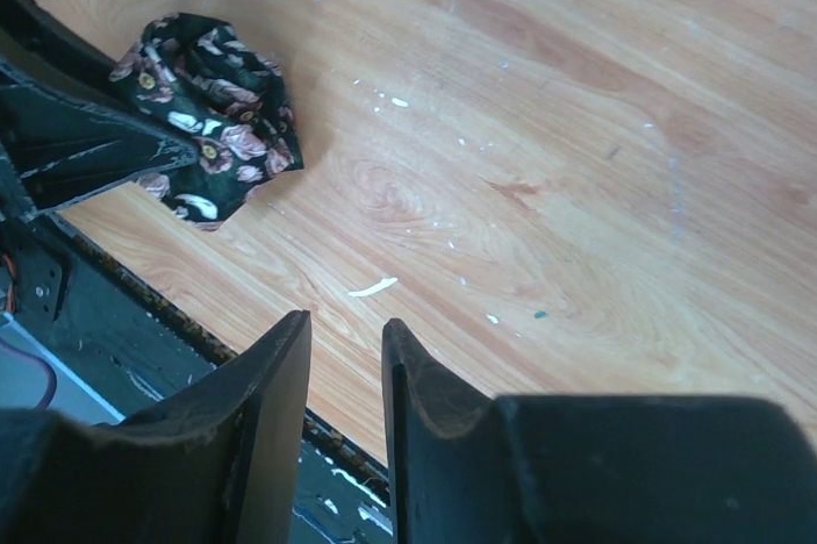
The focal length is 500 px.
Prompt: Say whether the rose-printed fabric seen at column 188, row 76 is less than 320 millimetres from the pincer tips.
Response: Yes

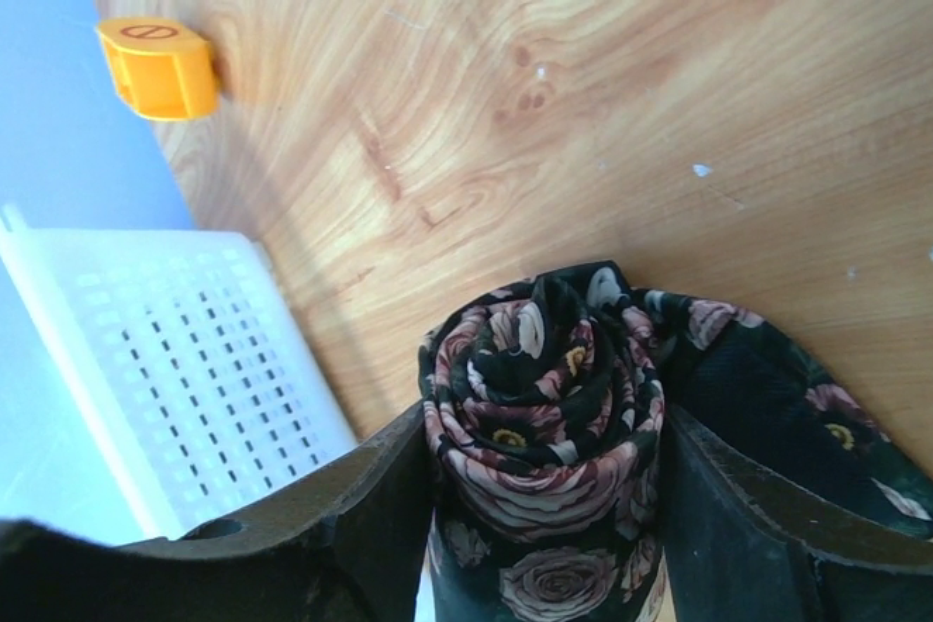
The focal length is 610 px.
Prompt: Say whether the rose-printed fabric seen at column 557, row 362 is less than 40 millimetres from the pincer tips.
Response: Yes

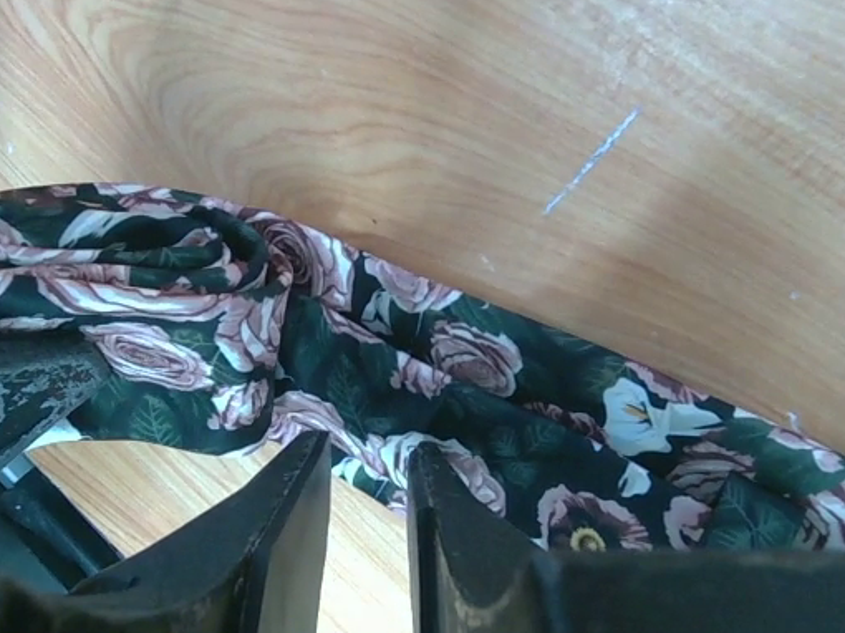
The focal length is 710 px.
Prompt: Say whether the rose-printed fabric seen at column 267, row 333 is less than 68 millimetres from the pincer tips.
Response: Yes

